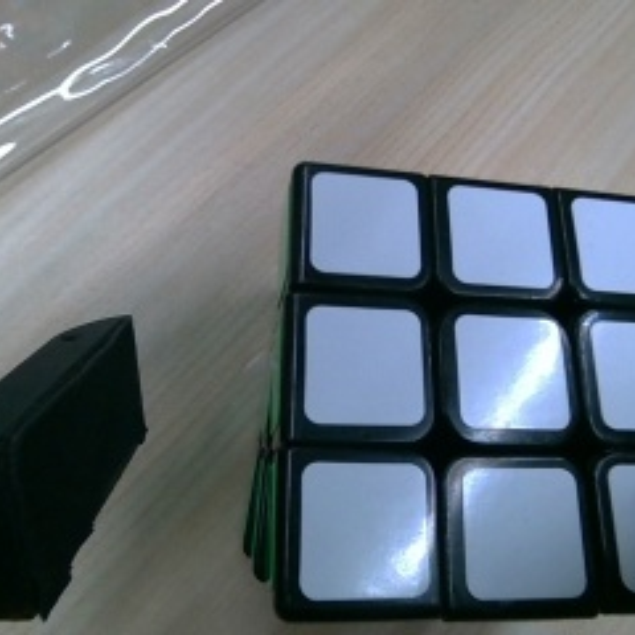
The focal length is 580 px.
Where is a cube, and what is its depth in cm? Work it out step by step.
Pixel: (519, 549)
Opposite edges: (448, 537), (586, 537)
Span in the image = 586 - 448 = 138 px
Actual span ≈ 1.7 cm
Distance = focal length × actual span / span in the image = 580 × 1.7 / 138 = 7.1 cm
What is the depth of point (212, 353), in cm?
12.5
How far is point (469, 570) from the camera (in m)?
0.065
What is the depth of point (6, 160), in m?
0.131
